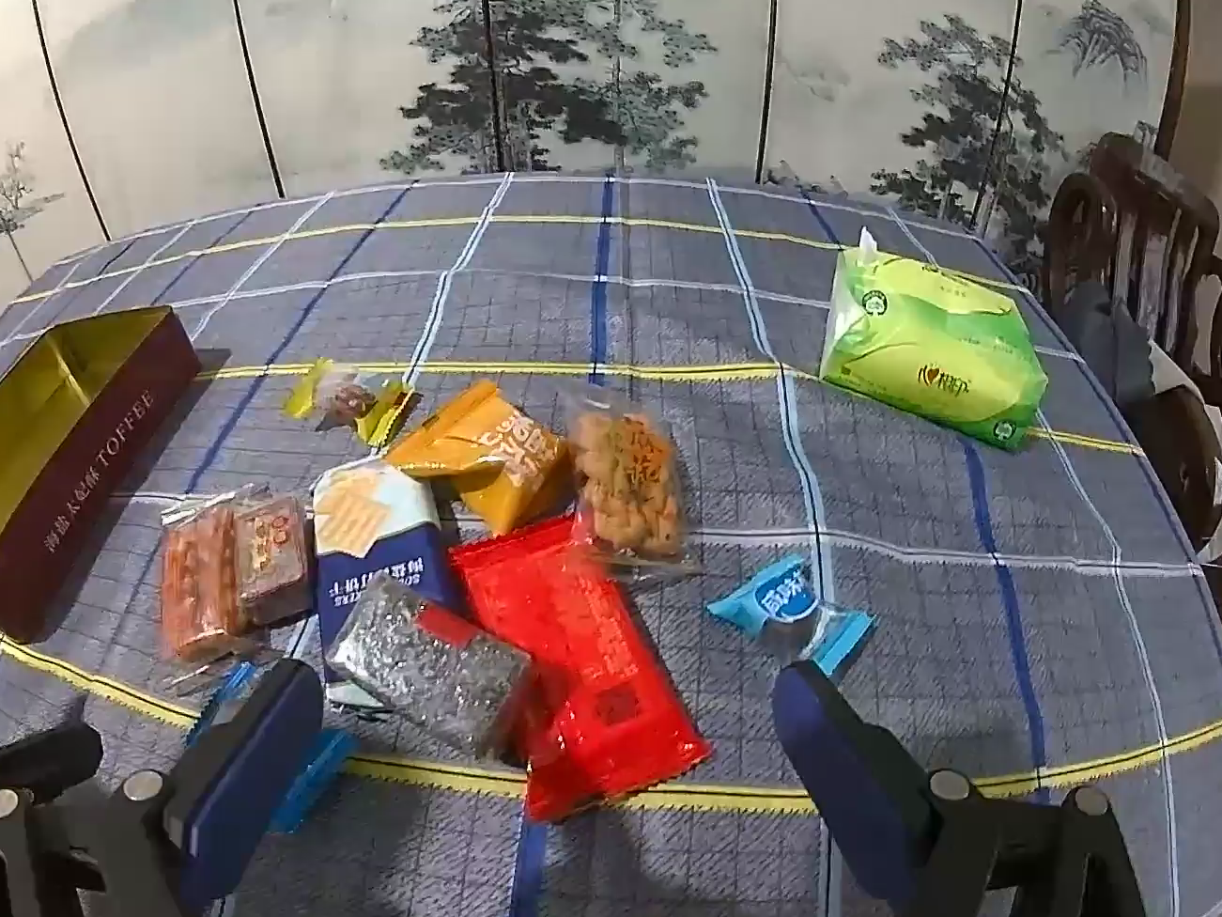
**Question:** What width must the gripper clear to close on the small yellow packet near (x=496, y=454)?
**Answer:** 44 millimeters

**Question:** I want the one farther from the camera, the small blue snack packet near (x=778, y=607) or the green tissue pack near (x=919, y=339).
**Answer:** the green tissue pack

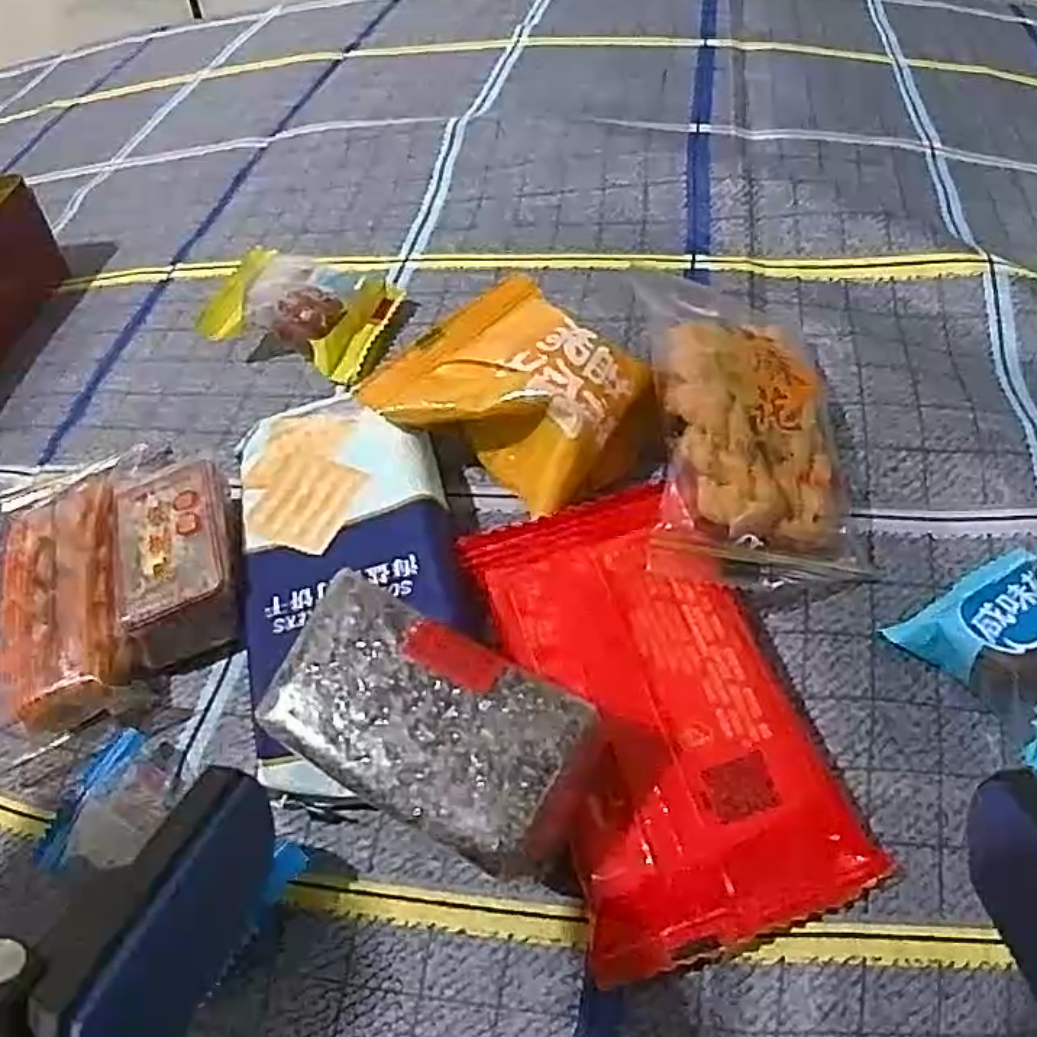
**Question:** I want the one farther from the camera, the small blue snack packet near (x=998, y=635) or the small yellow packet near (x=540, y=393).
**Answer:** the small yellow packet

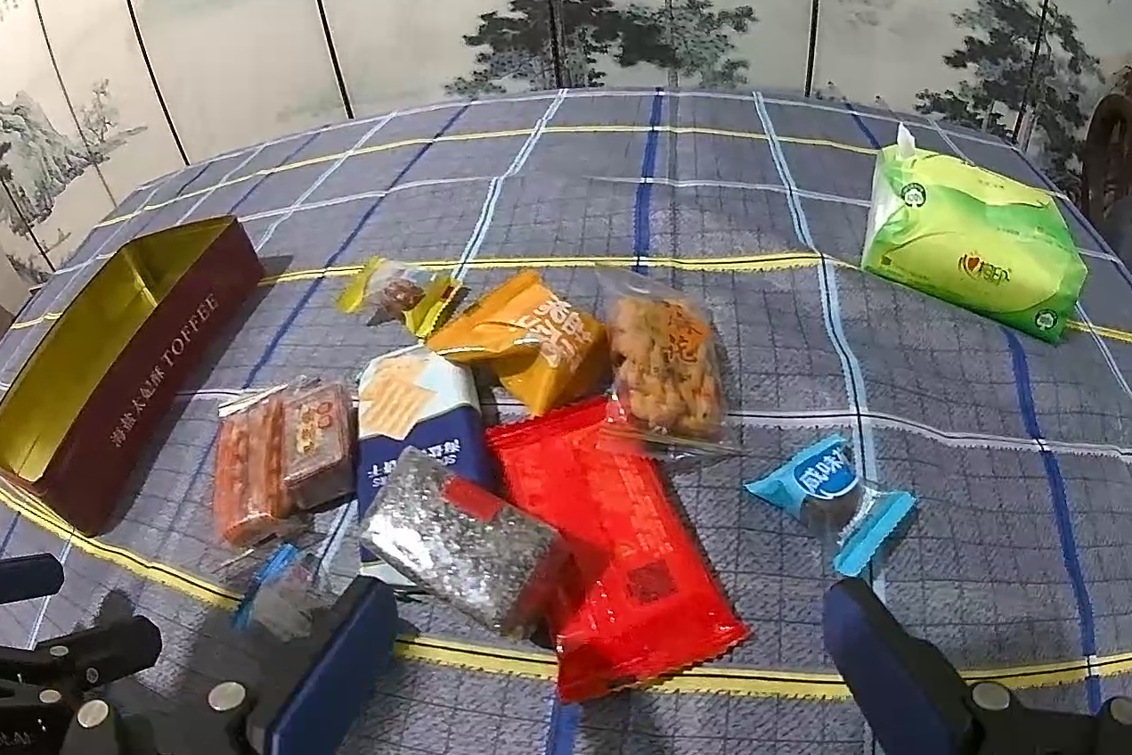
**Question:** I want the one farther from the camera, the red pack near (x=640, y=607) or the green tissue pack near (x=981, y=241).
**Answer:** the green tissue pack

